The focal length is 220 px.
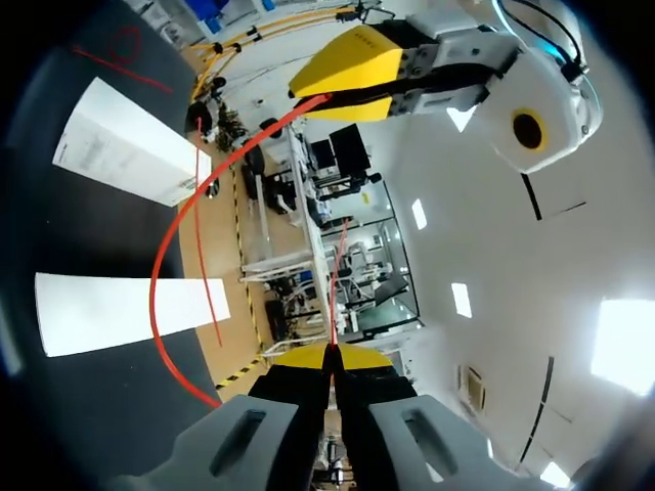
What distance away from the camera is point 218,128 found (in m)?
1.831

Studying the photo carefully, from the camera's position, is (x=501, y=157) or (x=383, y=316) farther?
(x=383, y=316)

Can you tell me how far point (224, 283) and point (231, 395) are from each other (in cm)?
88.9

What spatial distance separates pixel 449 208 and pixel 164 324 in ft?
11.777

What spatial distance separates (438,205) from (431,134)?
1.239 m

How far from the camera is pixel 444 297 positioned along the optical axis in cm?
390.2

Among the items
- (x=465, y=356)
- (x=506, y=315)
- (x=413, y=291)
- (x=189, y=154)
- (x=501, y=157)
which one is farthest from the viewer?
(x=413, y=291)

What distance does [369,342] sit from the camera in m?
4.420

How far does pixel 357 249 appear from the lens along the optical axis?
3.270 meters

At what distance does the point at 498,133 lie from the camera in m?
1.372

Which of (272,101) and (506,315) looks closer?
(506,315)

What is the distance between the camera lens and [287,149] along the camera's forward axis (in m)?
3.315

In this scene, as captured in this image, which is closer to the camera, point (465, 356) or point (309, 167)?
point (309, 167)

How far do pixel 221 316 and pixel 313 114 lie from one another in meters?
0.287

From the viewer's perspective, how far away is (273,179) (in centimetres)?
287.6

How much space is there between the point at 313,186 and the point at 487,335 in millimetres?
3007

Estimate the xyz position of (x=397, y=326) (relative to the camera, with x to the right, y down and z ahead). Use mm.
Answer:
(1770, 2099, 5484)

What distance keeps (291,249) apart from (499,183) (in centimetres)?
316.3

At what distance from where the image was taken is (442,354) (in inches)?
154.67

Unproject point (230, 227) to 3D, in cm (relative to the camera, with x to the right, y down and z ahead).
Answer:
(-96.8, -21.5, 187.8)

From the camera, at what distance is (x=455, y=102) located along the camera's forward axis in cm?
10.5

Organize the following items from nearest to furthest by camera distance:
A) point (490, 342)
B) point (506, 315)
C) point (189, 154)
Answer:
point (189, 154) → point (506, 315) → point (490, 342)

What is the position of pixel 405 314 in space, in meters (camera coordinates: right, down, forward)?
(2.027, 1.791, 5.601)
